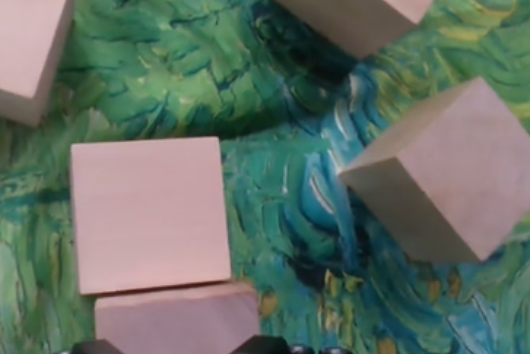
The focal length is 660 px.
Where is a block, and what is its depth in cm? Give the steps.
Position in the image: (450, 177)
Endpoints: (391, 233), (518, 123)
Size in pixels = √((518 − 391)² + (233 − 123)²) = 168 px
True size ≈ 7.8 cm
Distance from the camera = focal length × true size ÷ size in pixels = 660 × 7.8 ÷ 168 = 30.6 cm
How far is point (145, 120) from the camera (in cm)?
31.7
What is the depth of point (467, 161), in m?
0.287
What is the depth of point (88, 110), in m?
0.314
